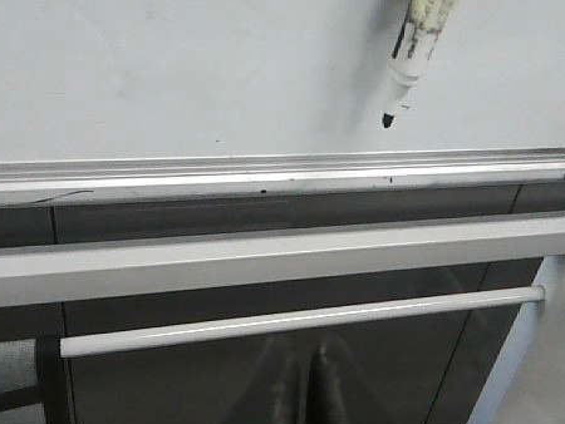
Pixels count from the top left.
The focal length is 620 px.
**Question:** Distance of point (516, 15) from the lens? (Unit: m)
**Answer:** The estimated depth of point (516, 15) from the camera is 0.263 meters.

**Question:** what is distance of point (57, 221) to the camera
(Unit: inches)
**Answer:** Point (57, 221) is at a depth of 10.8 inches.

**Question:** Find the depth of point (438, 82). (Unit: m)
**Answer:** Looking through the camera, point (438, 82) is about 0.274 meters away.

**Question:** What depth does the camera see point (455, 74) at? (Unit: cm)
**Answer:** Looking through the camera, point (455, 74) is about 27.4 centimeters away.

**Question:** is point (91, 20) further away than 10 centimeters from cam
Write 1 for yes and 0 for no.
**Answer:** 1

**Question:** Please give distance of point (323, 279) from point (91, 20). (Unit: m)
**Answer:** Between point (323, 279) and point (91, 20), the distance is 0.179 meters.

